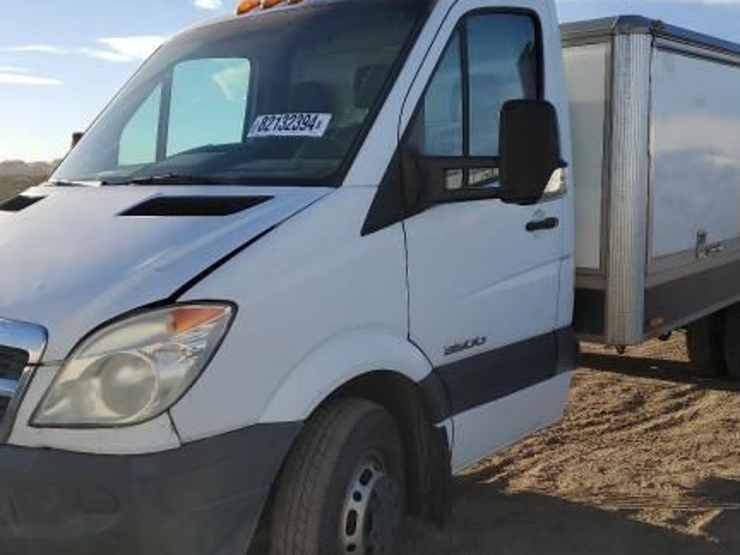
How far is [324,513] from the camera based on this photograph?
10.4 feet

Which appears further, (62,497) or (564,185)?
(564,185)

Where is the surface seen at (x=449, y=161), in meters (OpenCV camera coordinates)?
(0.31, -0.45, 3.63)

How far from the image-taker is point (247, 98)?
13.0 feet

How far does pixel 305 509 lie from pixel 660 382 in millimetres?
5245

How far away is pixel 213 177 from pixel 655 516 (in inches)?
112

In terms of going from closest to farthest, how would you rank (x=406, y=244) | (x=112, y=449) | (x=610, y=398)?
1. (x=112, y=449)
2. (x=406, y=244)
3. (x=610, y=398)

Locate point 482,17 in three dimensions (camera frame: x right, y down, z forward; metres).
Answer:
(0.48, -1.10, 3.95)

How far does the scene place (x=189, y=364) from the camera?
280 cm

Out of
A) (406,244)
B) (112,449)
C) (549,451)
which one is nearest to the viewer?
(112,449)

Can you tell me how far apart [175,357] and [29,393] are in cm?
45

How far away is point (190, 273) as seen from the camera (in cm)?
286

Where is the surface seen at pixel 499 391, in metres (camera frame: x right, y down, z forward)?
(0.58, 0.51, 4.10)

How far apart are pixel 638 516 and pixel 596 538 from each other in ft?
1.33

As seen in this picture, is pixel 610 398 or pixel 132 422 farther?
pixel 610 398

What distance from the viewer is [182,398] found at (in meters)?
2.78

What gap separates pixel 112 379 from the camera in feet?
9.12

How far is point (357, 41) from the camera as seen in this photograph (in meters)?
3.82

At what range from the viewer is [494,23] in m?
4.03

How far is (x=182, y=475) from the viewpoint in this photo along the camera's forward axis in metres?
2.79

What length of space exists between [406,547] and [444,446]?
0.75 metres

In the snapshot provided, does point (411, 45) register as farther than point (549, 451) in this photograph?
No

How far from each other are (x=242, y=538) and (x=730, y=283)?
172 inches
